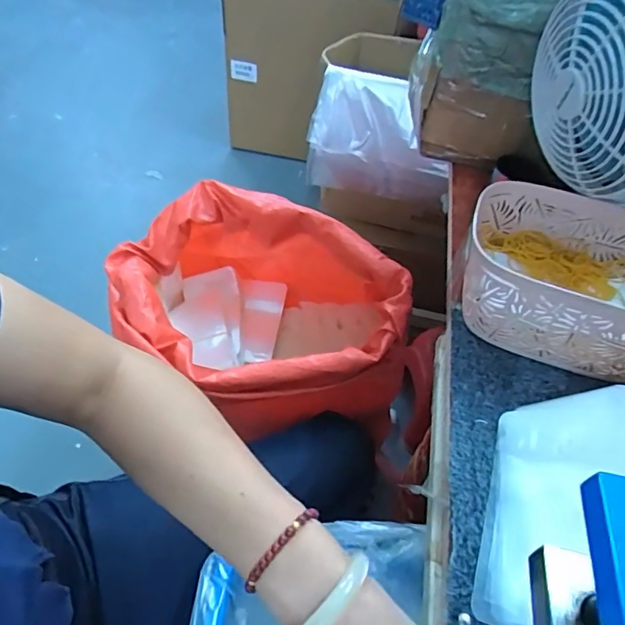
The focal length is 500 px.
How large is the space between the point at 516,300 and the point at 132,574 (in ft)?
1.564

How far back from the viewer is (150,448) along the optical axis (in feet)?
1.104

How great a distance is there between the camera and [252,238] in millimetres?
775

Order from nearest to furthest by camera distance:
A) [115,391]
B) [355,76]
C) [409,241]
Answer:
[115,391] → [355,76] → [409,241]

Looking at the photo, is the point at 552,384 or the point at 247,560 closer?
the point at 247,560

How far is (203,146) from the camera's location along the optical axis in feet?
6.012

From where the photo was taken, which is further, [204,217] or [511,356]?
[204,217]

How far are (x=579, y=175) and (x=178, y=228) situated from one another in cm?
51.5

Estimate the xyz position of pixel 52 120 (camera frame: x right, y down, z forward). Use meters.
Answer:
(-0.951, -0.700, 1.830)

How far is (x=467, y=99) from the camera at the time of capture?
66.7cm

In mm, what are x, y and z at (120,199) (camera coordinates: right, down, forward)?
(-677, -398, 1762)

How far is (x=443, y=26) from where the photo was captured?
622 millimetres

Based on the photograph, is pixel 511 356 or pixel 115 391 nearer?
pixel 115 391

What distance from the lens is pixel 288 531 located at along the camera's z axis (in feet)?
1.001

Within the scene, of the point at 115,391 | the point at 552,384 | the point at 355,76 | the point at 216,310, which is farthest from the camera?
the point at 355,76

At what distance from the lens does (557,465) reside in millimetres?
415

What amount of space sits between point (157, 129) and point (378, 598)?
1.968 metres

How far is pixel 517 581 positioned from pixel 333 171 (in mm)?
1016

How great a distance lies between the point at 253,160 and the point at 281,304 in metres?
1.045

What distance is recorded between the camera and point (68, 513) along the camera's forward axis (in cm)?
50.7

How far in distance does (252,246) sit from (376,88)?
0.538m

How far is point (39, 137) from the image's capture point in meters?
1.844

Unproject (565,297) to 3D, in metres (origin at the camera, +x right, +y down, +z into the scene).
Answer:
(0.220, -0.013, 0.435)
